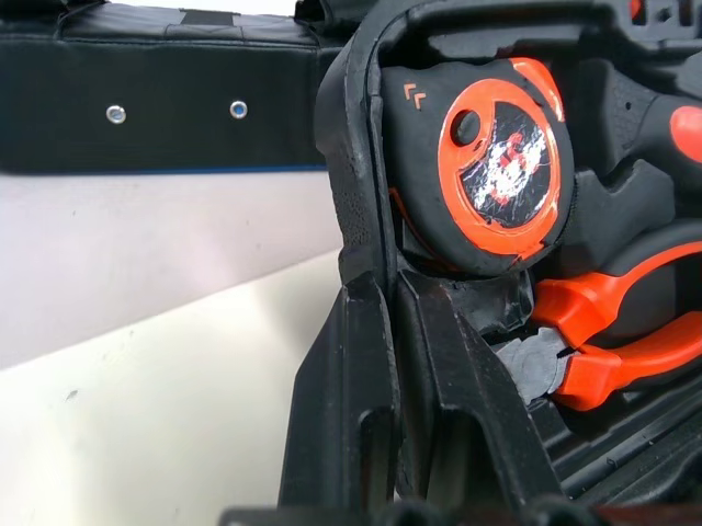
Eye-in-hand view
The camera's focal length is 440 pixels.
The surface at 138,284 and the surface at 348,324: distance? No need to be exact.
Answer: Approx. 18 cm.
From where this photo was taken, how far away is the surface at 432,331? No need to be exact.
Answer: Approx. 7 cm.
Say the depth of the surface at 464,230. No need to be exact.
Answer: Approx. 10 cm.
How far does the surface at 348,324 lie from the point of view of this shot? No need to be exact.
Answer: Approx. 7 cm.
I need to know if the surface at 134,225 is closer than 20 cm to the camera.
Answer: No.
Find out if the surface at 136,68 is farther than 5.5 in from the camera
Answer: Yes.
